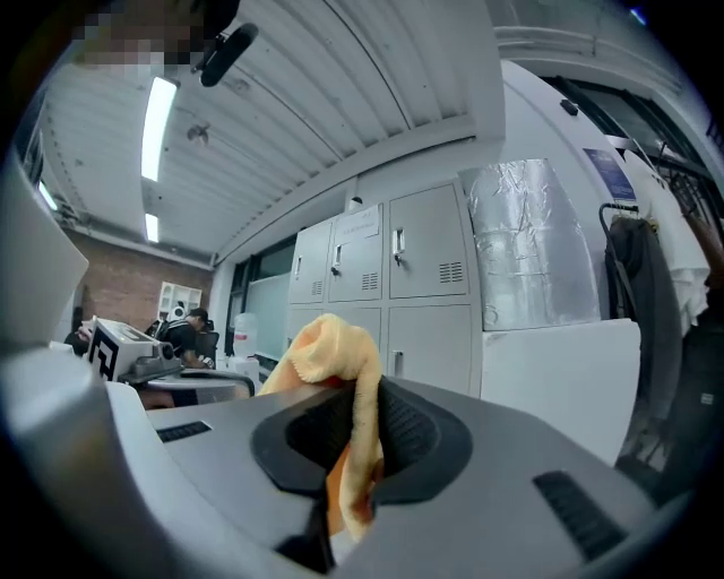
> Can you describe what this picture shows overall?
This is a fisheye view of an indoor workspace with a ribbed ceiling, a row of lockers and clothes hanging on the right. In the foreground, a soft yellow cloth is held in a grey and black gripper. A person in dark clothing is in the background on the left, near a brick wall.
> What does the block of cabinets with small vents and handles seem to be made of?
Painted metal
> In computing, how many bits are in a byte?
Eight bits
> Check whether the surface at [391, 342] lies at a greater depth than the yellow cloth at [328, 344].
Yep.
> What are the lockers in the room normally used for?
They are used to store personal belongings or supplies securely.
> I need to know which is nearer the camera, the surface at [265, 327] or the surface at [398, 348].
The surface at [398, 348].
